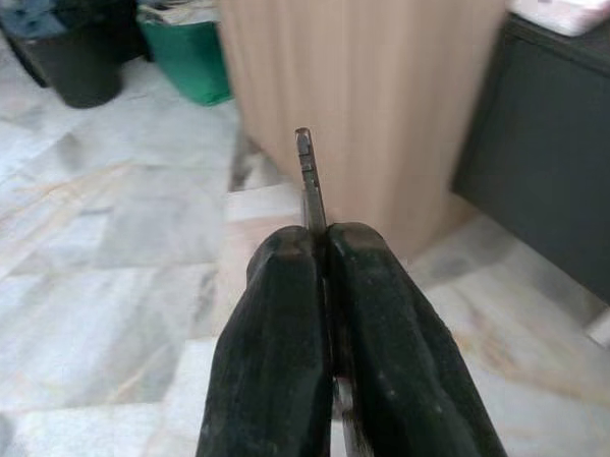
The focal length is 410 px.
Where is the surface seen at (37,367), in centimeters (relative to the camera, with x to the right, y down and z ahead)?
(-57.3, 29.8, 88.6)

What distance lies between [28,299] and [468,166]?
1037mm

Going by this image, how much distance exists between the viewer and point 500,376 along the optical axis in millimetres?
822

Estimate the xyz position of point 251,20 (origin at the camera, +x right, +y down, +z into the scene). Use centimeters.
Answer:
(-10.7, -41.2, 80.1)

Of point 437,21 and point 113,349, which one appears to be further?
point 113,349

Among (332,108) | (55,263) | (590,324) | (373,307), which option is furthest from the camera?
(55,263)

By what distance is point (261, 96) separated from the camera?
36.86 inches

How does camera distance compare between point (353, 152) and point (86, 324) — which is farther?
point (86, 324)

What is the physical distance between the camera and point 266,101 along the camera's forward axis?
0.932 metres

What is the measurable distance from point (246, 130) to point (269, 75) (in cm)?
30.5

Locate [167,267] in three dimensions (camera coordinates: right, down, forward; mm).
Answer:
(-340, 95, 1016)

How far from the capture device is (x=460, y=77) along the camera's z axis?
606mm

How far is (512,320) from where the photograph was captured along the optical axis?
0.883 meters

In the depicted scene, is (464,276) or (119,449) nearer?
(119,449)

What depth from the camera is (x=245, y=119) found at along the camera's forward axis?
109.8 cm

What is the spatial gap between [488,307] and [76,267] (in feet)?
3.248

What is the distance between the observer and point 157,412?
815 millimetres

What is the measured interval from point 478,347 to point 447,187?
339 millimetres

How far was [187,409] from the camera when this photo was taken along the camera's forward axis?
32.11 inches

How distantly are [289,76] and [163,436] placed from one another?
73.0cm

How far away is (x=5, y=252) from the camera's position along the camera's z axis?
1077 millimetres

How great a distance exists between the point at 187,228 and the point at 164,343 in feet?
1.029

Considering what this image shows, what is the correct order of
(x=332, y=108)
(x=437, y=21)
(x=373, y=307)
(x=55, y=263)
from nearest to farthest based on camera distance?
1. (x=373, y=307)
2. (x=437, y=21)
3. (x=332, y=108)
4. (x=55, y=263)
